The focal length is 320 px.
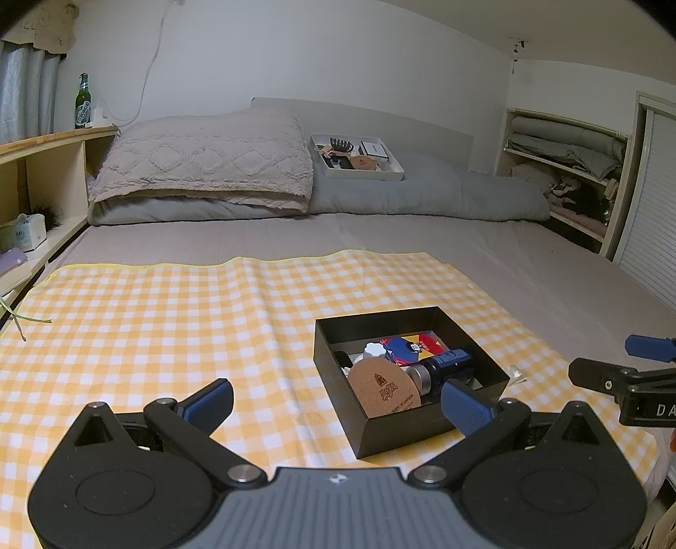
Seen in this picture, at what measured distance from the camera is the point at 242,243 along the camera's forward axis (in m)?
0.784

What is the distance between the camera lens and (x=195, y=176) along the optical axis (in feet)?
2.635

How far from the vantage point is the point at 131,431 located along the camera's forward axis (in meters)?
0.080

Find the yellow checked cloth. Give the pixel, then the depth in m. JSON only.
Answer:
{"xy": [148, 321], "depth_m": 0.449}

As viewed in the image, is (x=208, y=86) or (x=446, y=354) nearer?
(x=446, y=354)

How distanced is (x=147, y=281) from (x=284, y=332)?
31.2cm

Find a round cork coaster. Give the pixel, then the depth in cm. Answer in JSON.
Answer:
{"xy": [383, 389], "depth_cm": 34.7}

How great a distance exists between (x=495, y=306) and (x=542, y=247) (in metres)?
0.692

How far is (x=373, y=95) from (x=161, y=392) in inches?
55.58

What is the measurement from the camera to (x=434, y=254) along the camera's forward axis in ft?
2.814

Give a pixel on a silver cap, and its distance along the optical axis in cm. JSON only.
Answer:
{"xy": [421, 379], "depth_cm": 36.5}

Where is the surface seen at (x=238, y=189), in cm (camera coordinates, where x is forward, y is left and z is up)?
(87.3, 29.5, 35.8)

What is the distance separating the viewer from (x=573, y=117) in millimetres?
1005

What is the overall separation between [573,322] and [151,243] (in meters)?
1.078

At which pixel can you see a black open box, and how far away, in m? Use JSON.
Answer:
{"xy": [380, 429], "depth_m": 0.288}

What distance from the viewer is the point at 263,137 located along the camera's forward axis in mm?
872

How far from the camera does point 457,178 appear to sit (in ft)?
4.130

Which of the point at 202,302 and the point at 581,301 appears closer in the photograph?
the point at 202,302

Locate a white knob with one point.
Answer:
(373, 351)

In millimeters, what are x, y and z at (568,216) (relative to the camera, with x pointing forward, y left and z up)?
(1260, -1207, 478)

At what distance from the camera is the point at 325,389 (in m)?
0.396

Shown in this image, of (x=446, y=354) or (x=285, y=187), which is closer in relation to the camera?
(x=446, y=354)
